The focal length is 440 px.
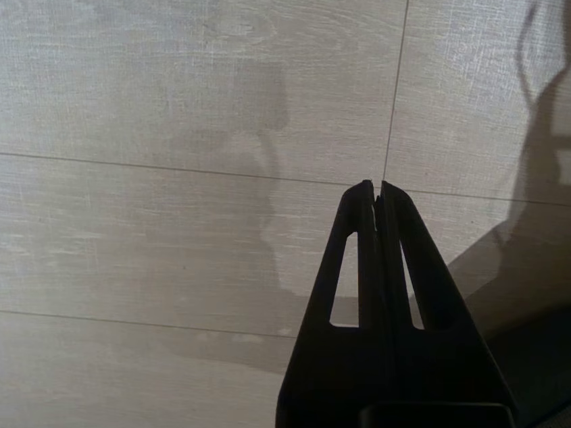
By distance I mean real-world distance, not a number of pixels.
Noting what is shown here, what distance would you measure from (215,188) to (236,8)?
173 mm

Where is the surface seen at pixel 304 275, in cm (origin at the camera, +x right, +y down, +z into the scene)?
(2.3, 6.8, 49.1)

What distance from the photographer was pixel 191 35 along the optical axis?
411 millimetres

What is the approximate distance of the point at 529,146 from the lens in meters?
0.40

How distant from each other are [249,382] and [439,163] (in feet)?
1.17

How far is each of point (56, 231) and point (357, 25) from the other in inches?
15.17

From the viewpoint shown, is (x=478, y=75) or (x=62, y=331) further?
(x=62, y=331)

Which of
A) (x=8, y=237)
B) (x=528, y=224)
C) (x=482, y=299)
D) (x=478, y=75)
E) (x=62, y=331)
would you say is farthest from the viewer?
(x=62, y=331)

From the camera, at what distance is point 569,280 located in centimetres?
45.1

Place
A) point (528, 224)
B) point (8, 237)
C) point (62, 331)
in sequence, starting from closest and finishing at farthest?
point (528, 224), point (8, 237), point (62, 331)

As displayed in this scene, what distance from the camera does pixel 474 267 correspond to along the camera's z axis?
1.511ft

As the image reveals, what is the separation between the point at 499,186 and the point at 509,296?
0.439ft

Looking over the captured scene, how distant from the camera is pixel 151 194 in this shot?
0.48 meters

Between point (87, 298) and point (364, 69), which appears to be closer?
point (364, 69)

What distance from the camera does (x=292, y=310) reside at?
1.674ft

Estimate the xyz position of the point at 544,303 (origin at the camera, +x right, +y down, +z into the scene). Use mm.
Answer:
(295, 102, 465)

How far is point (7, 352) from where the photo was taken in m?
0.59

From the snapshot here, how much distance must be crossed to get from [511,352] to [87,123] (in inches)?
19.76

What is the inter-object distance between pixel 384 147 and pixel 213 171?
174 millimetres

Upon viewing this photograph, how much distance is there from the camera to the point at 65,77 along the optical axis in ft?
1.45

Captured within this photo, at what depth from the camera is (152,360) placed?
1.851ft

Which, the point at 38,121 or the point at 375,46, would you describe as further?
the point at 38,121

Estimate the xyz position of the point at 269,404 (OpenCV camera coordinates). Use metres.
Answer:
(-0.018, 0.244, 0.567)
